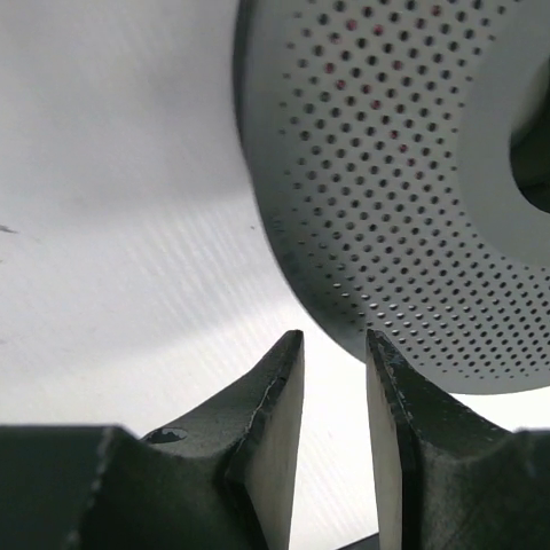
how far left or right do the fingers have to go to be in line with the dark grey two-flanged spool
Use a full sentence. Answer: For the fingers to line up with the dark grey two-flanged spool, the hand should shift 0.063 m to the right.
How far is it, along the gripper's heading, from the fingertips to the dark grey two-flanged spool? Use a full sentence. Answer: The approach-axis offset between the TCP and the dark grey two-flanged spool is 0.029 m.
